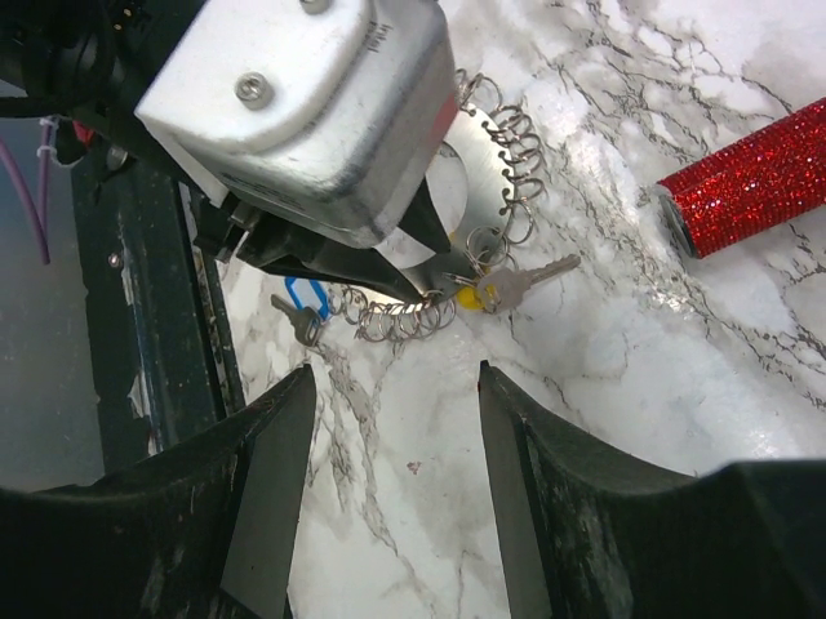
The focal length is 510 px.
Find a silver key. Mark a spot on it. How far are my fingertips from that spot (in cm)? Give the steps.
Where the fingertips would meet: at (395, 379), depth ~ 14.9 cm
Silver key: at (503, 289), depth ~ 26.6 cm
Ahead = object depth - fingertip depth = 26.6 - 14.9 = 11.7 cm
Right of the fingertips ~ 5.2 cm
Down from the fingertips ~ -3.2 cm
Total distance = sqrt(ahead**2 + right**2 + down**2) = sqrt(11.7**2 + 5.2**2 + (-3.2)**2) = 13.2 cm
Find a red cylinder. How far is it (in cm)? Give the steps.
Pixel: (764, 179)
Edges: (738, 142), (778, 222)
Apparent span = sqrt((778 - 738)**2 + (222 - 142)**2) = 89 px
Real span ~ 3.7 cm
Distance = focal length * real span / apparent span = 510 * 3.7 / 89 = 21.2 cm
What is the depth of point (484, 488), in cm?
26.1
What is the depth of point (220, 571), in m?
0.08
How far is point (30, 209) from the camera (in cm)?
52.0
